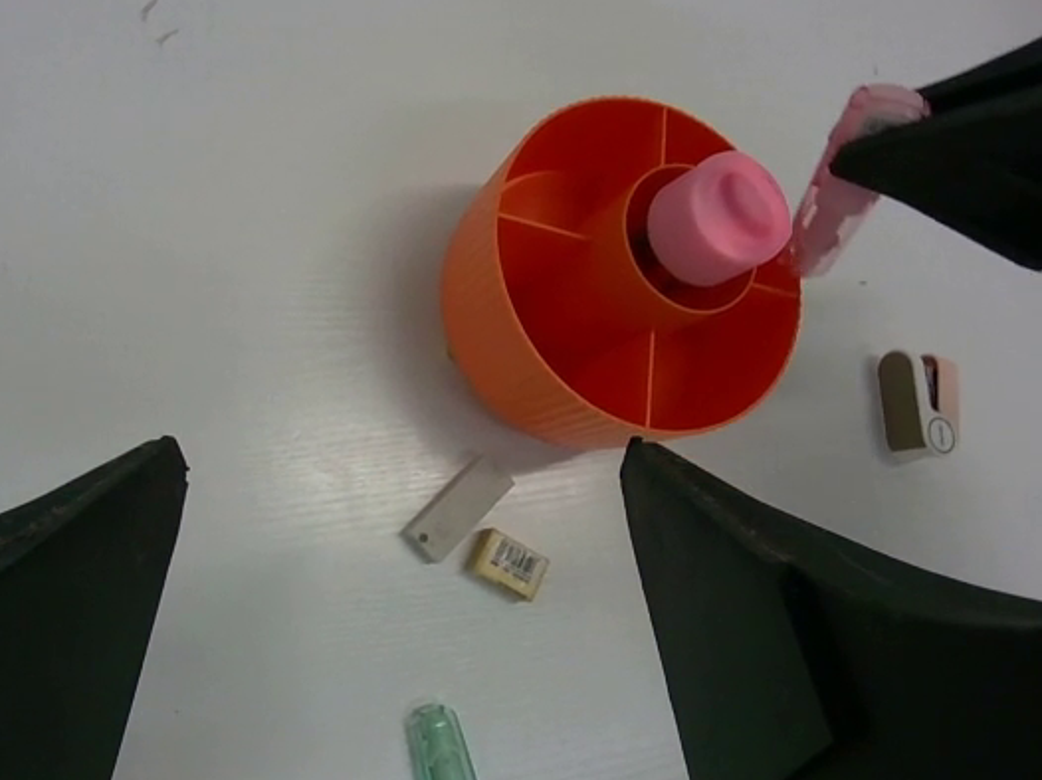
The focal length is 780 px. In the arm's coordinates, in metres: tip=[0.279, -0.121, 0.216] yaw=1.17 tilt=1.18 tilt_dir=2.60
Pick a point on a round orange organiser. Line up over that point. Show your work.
Round orange organiser: pixel (579, 341)
Going straight down, the gripper lands at: (266, 534)
Offset right in the image ≈ 0.123 m
Offset up in the image ≈ 0.079 m
Image right, in the arm's axes = (cos(yaw), sin(yaw)) = (cos(1.17), sin(1.17)) = (0.390, 0.921)
Image up, in the arm's axes = (-sin(yaw), cos(yaw)) = (-0.921, 0.390)
Move = offset right × image right + offset up × image up = 0.123 × (0.390, 0.921) + 0.079 × (-0.921, 0.390) = (-0.025, 0.144) m
New position = tip + move = (0.279, -0.121) + (-0.025, 0.144) = (0.254, 0.023) m
Length of the move = √((-0.025)² + 0.144²) = 0.146 m
Already lined up (within 0.02 m)? 0.146 ≥ 0.02, so no
